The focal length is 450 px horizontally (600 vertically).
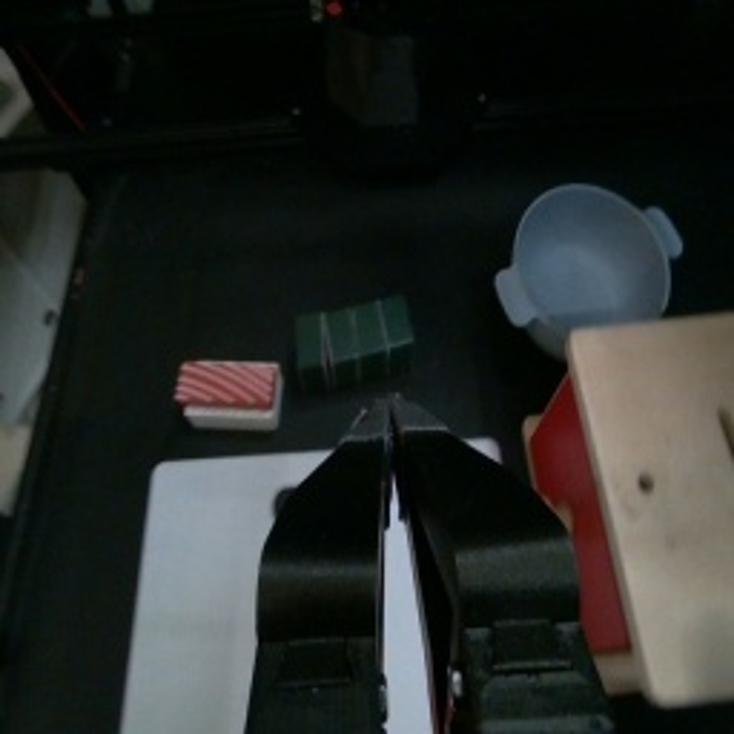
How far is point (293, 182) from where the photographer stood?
19.29 inches

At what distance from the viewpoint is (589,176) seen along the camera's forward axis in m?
0.47

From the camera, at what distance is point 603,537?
0.24 m

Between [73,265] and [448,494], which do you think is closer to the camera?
[448,494]

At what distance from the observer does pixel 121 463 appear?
1.243 feet

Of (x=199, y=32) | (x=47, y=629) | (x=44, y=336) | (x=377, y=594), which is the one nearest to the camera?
(x=377, y=594)

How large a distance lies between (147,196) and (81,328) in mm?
134

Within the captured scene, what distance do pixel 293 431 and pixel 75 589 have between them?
0.619ft

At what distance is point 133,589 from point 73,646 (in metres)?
0.05

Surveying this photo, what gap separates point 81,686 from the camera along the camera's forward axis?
1.041 feet

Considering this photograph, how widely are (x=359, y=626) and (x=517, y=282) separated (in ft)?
1.06

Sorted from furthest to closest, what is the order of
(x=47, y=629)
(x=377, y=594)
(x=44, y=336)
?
(x=44, y=336) → (x=47, y=629) → (x=377, y=594)

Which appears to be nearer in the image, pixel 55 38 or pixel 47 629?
pixel 47 629

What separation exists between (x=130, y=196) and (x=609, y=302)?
1.639 ft

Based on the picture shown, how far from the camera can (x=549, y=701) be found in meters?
0.06

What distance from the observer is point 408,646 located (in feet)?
1.04

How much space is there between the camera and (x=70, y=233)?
476 mm

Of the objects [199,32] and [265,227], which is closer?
[265,227]

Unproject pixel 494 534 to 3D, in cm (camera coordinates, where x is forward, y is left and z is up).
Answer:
(7.3, -2.1, -2.1)

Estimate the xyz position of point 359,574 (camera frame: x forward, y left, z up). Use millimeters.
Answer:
(71, 1, -24)

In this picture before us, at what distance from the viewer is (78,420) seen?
396 mm

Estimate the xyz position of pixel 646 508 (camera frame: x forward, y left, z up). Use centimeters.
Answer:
(23.3, -14.8, -5.5)

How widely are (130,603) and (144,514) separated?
51 mm
